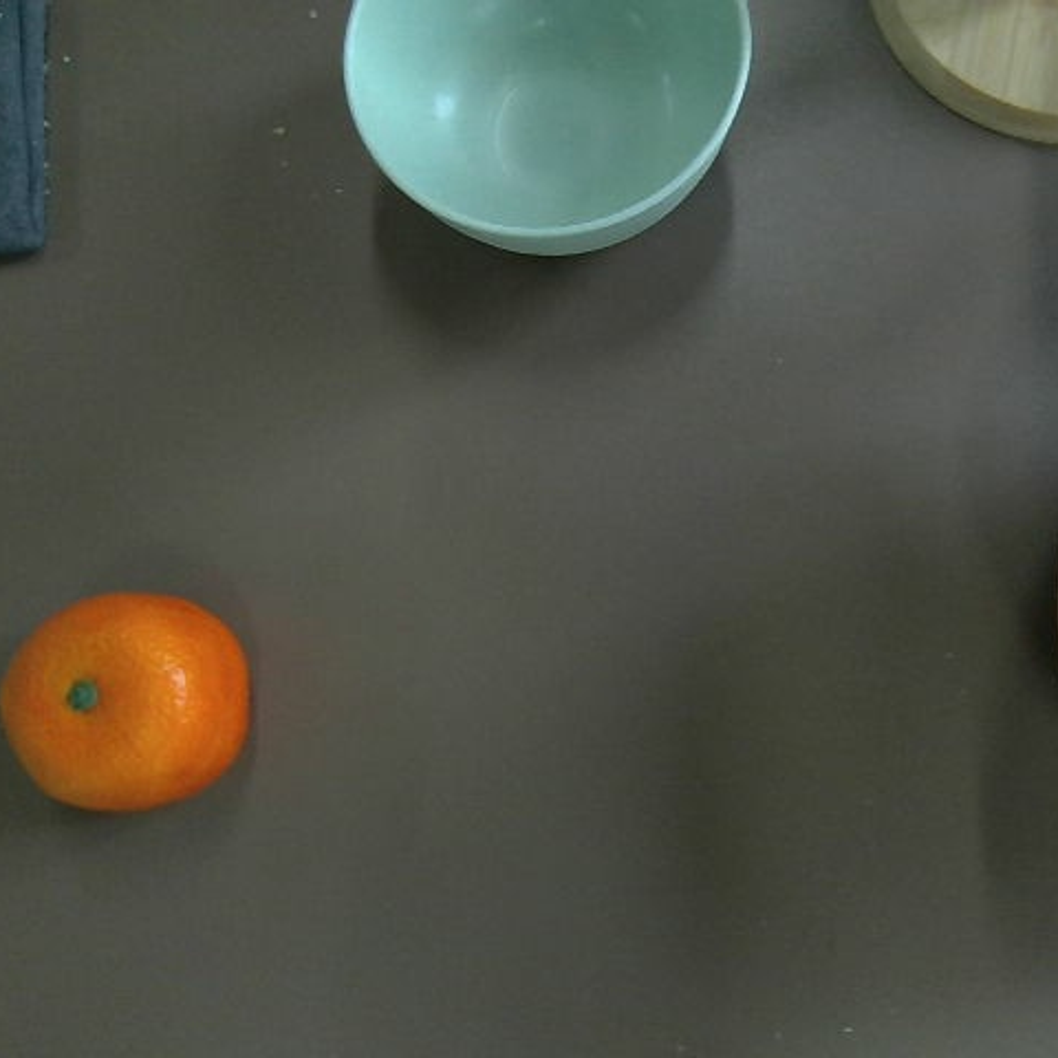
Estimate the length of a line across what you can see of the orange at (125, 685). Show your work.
Physical size ≈ 6.9 cm
Edge pixels: (125, 594), (125, 812)
Apparent size = 812 - 594 = 218 px
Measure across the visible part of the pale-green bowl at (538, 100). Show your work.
Physical size ≈ 12.3 cm
Edge pixels: (355, 128), (728, 128)
Apparent size = 728 - 355 = 373 px
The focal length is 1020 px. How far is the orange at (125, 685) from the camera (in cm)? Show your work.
Distance from the camera = focal length × physical size / apparent size = 1020 × 6.9 / 218 = 32.3 cm
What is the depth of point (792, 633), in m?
0.358
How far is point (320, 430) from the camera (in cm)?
38.1
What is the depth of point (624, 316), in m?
0.380
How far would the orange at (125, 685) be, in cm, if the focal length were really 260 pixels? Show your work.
Distance from the camera = focal length × physical size / apparent size = 260 × 6.9 / 218 = 8.2 cm
